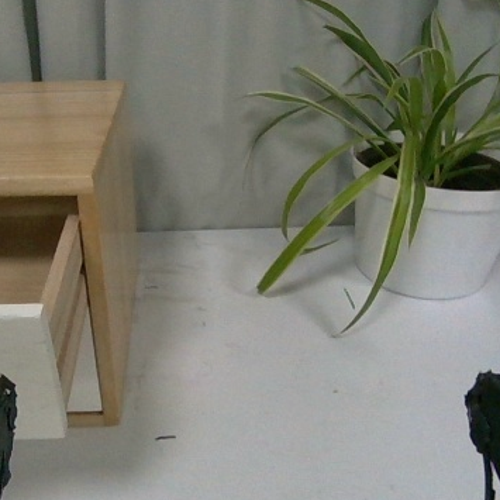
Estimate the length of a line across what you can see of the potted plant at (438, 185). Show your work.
Actual size ≈ 27.4 cm
Endpoints: (437, 295), (440, 18)
Size in the image = √((440 - 437)² + (295 - 18)²) = 277 px
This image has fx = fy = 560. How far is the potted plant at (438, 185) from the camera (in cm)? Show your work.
Distance = focal length × actual size / size in the image = 560 × 27.4 / 277 = 55.4 cm
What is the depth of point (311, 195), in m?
0.646
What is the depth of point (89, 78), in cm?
58.4
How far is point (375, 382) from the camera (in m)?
0.469
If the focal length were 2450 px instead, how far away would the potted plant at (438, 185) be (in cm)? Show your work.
Distance = focal length × actual size / size in the image = 2450 × 27.4 / 277 = 242.3 cm
